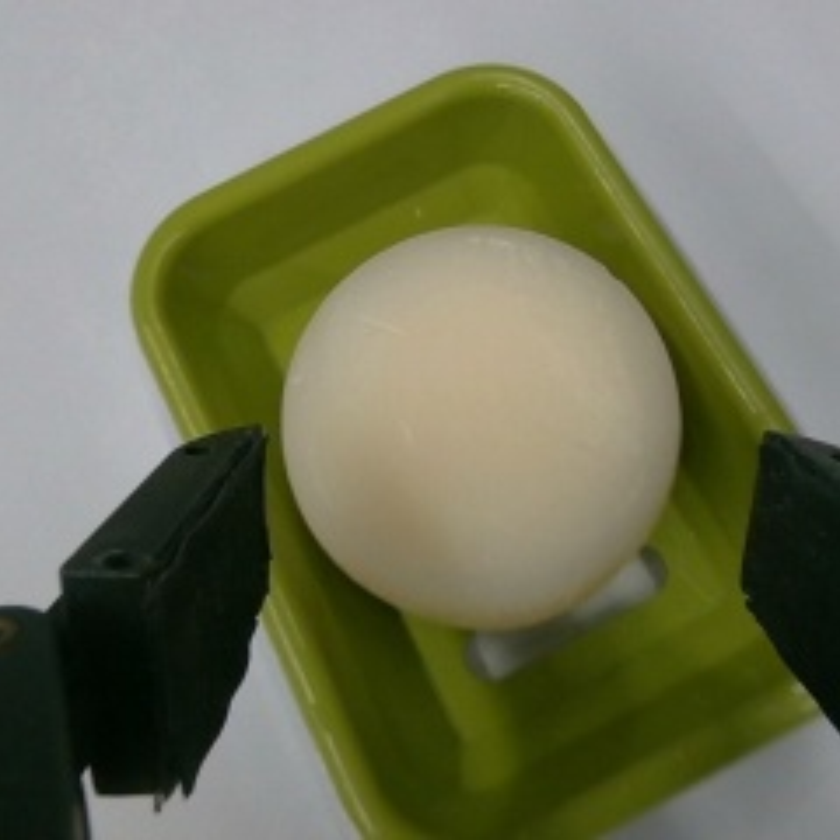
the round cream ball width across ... 2.5 in
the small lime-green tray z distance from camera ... 5.9 in
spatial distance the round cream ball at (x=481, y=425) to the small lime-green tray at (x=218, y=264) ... 2.7 in
